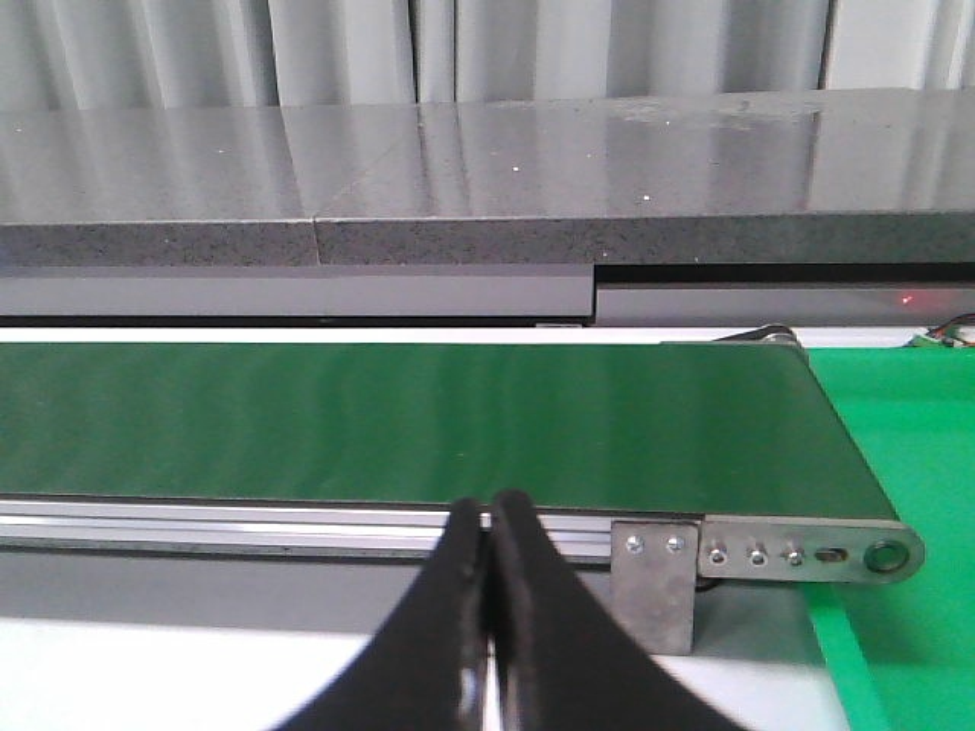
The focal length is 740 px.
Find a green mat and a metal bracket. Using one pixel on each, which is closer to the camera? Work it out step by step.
Green mat: pixel (899, 442), depth ≈ 43.5 cm
Metal bracket: pixel (655, 579), depth ≈ 29.8 cm
Compare the depths: 29.8 < 43.5
Answer: metal bracket
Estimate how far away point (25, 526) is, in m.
0.333
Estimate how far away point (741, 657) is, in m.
0.312
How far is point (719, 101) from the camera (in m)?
0.962
